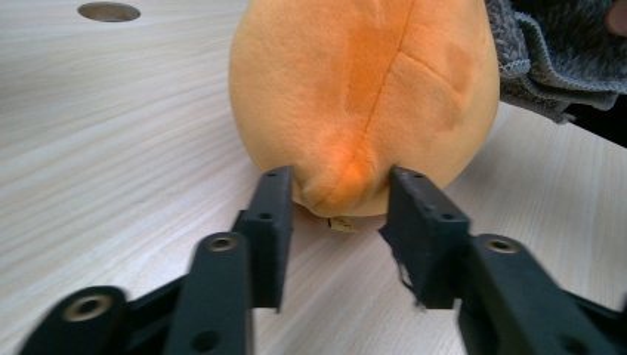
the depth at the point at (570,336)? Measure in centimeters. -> About 4.6 centimeters.
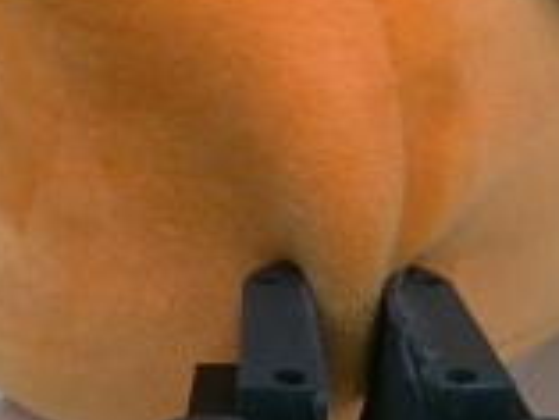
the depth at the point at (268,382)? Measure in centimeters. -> About 7.4 centimeters.
